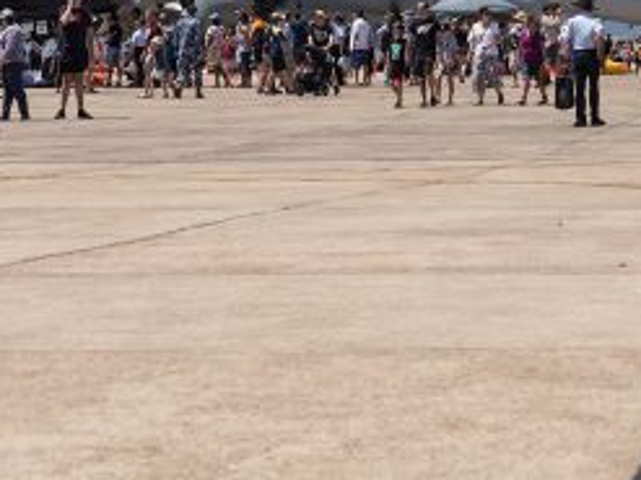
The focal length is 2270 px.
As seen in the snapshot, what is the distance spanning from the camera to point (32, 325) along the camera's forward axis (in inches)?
370

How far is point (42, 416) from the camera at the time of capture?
7159mm

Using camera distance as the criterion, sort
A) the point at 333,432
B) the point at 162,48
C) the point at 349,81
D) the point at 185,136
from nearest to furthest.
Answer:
the point at 333,432 → the point at 185,136 → the point at 162,48 → the point at 349,81

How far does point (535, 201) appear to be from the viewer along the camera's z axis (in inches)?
642

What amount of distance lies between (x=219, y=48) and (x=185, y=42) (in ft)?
31.9

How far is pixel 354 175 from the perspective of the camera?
2010cm

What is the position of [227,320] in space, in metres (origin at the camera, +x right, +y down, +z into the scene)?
(-0.39, 0.33, 9.47)

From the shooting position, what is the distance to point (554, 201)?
16291mm

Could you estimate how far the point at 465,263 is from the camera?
11.7 metres

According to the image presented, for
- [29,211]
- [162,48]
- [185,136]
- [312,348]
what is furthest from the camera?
[162,48]

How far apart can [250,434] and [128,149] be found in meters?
18.8

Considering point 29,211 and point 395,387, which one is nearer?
point 395,387

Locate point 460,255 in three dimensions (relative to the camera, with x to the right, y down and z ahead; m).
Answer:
(0.75, 0.08, 12.18)

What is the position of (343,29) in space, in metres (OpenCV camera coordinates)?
(0.65, -5.78, 62.85)

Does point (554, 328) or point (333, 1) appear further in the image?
point (333, 1)

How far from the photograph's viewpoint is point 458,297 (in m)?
10.2

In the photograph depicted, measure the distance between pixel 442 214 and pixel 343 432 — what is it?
8.43 m

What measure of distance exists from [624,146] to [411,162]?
3.26 m

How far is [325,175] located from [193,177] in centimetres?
117

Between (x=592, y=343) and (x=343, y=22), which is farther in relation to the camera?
(x=343, y=22)

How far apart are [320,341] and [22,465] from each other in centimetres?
256

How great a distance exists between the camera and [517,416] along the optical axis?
7011 mm

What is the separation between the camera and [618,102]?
132 ft
